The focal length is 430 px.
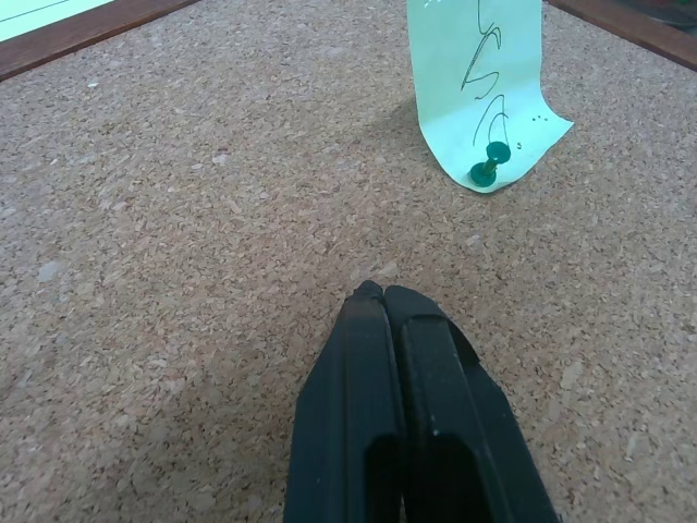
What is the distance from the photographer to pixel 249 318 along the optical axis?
0.102m

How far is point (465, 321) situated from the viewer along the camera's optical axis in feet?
0.339

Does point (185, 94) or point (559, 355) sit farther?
point (185, 94)

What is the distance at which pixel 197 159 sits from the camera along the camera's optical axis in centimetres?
12.7

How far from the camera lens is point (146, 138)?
0.131m

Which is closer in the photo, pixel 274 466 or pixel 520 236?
pixel 274 466

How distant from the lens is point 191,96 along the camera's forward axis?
142 mm

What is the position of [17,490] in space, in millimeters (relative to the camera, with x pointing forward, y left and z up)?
(81, 63, -43)

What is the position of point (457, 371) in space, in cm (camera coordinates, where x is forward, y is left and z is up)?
(6.7, -1.7, -1.6)

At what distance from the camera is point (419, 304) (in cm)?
8.9

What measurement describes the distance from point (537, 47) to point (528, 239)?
0.066 metres

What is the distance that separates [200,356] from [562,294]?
90 mm

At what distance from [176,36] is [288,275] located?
0.114 m

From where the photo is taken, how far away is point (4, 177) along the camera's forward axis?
0.396 feet

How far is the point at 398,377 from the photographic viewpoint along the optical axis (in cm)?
6.5

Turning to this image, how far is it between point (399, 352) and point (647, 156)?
121mm

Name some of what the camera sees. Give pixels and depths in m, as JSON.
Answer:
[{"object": "dark green pushpin", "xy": [490, 165], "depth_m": 0.121}]

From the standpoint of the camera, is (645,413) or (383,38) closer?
(645,413)
